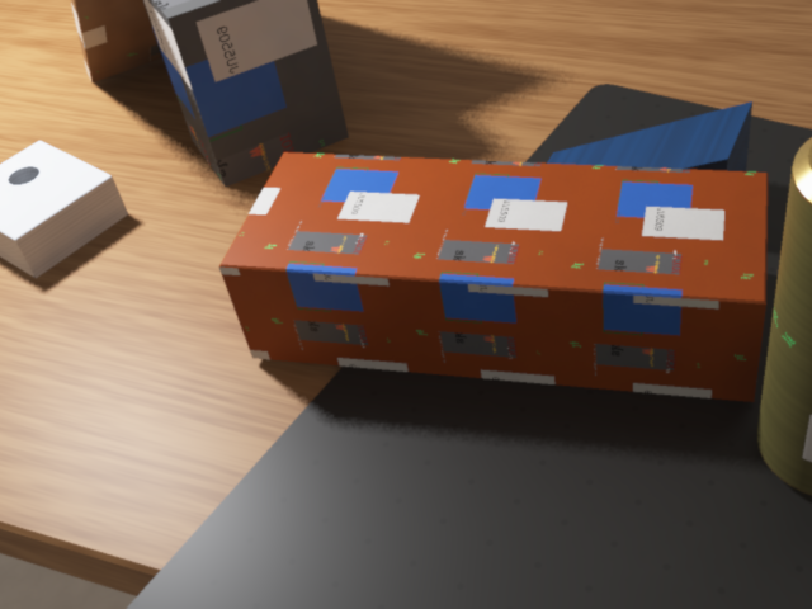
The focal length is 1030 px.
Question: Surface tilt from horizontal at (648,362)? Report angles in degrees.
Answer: 90 deg

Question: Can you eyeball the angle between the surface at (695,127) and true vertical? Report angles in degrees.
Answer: 64 deg

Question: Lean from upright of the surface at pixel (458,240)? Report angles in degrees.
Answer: 90 deg

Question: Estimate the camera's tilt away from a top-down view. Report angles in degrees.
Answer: 47 deg

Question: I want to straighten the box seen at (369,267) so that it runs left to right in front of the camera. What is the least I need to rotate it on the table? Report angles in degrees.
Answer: 15 deg

